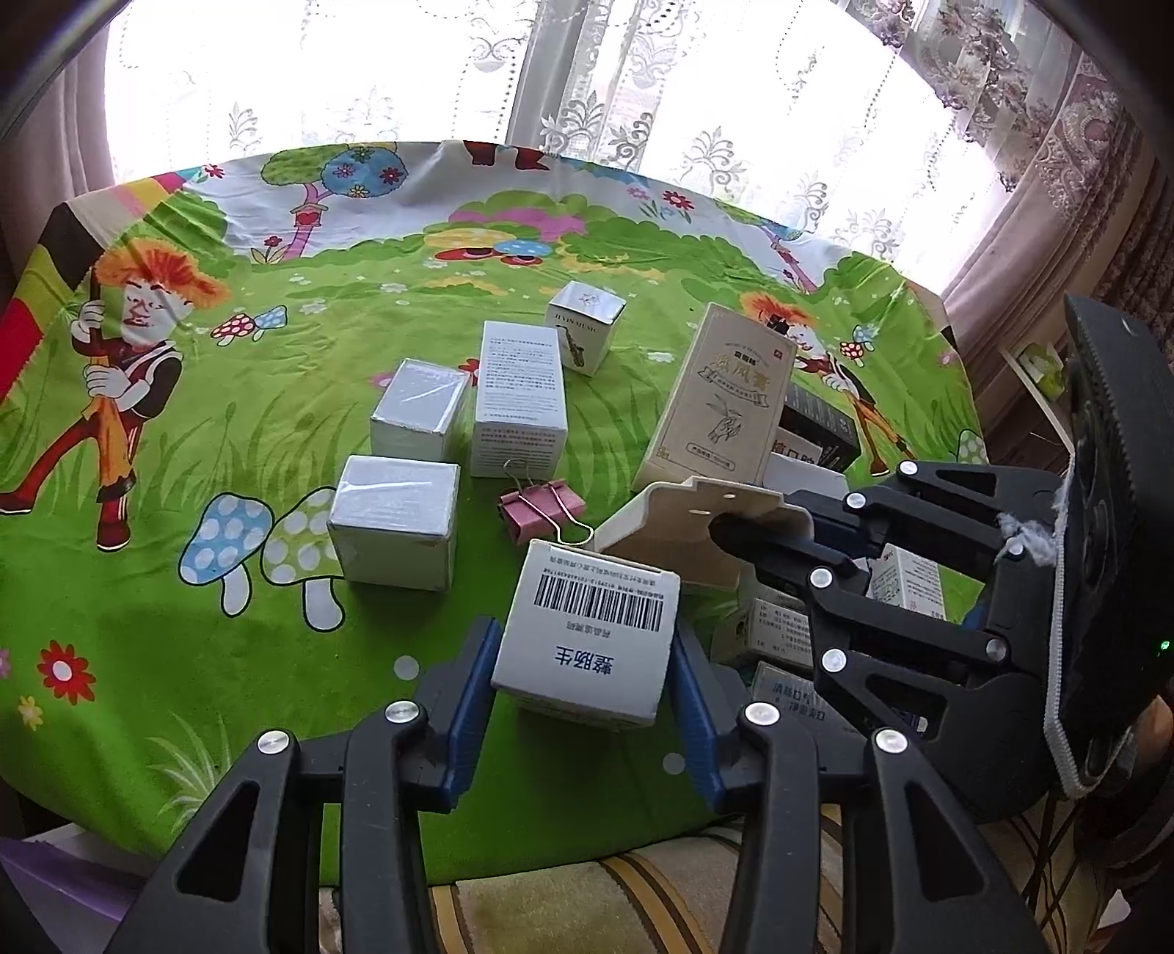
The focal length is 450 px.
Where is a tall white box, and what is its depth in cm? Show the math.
Pixel: (519, 401)
Edges: (475, 398), (565, 407)
Apparent span = √((565 - 475)² + (407 - 398)²) = 90 px
Real span ≈ 4.1 cm
Depth = focal length · real span / apparent span = 450 · 4.1 / 90 = 20.5 cm
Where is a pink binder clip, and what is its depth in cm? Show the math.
Pixel: (544, 507)
Edges: (499, 502), (584, 501)
Apparent span = √((584 - 499)² + (502 - 501)²) = 85 px
Real span ≈ 3.7 cm
Depth = focal length · real span / apparent span = 450 · 3.7 / 85 = 19.6 cm
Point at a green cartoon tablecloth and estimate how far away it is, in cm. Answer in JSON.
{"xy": [221, 661], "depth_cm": 13.1}
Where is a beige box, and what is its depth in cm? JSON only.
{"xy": [723, 397], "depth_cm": 19.3}
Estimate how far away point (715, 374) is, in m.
0.195
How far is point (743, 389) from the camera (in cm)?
19.4
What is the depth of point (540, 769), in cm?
14.8
